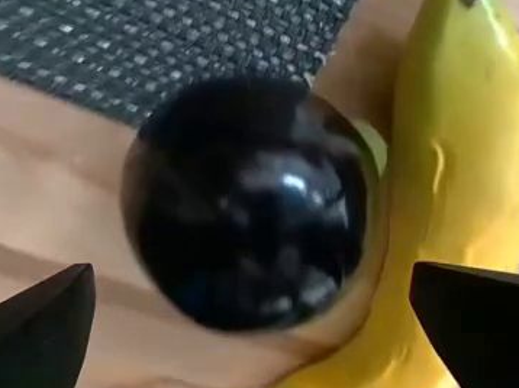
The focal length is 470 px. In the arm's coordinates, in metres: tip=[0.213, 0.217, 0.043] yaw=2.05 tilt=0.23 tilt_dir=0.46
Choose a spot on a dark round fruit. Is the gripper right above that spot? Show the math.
Dark round fruit: at (248, 200)
Spot straight below the gripper: (260, 278)
Error right in the picture: about -0.004 m
Error up in the picture: about 0.023 m
Picture right, in the arm's axes = (cos(yaw), sin(yaw)) = (cos(2.05), sin(2.05)) = (-0.461, 0.887)
Picture up, in the arm's axes = (-sin(yaw), cos(yaw)) = (-0.887, -0.461)
Move = error right * picture right + error up * picture up = -0.004 * (-0.461, 0.887) + 0.023 * (-0.887, -0.461) = (-0.019, -0.014) m
New position = tip + move = (0.213, 0.217) + (-0.019, -0.014) = (0.194, 0.203) m
Length of the move = sqrt((-0.019)^2 + (-0.014)^2) = 0.024 m
Lined up (within 0.02 m)? 0.024 >= 0.02, so no
